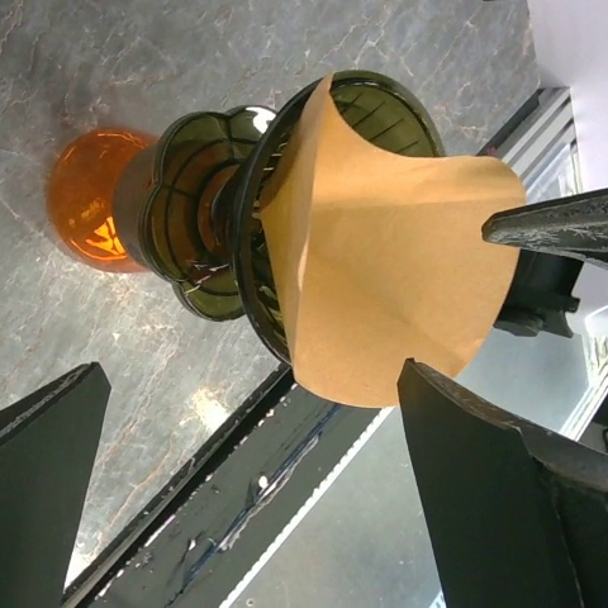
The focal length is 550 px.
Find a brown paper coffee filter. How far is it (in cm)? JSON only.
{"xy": [393, 279], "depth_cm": 17.6}
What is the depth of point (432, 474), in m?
0.121
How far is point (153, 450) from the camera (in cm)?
40.9
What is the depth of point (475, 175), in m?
0.176
